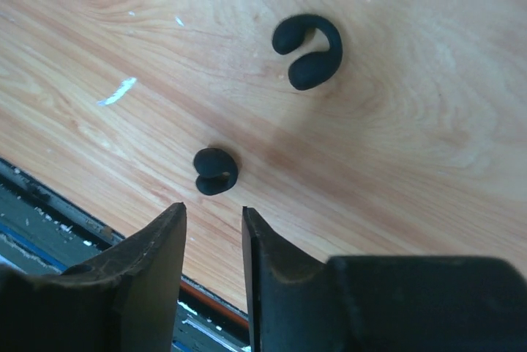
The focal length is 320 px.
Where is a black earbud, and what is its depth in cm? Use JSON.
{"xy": [216, 168], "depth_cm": 15.6}
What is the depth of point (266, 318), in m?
0.07
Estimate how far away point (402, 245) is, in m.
0.15
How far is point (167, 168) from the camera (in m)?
0.18
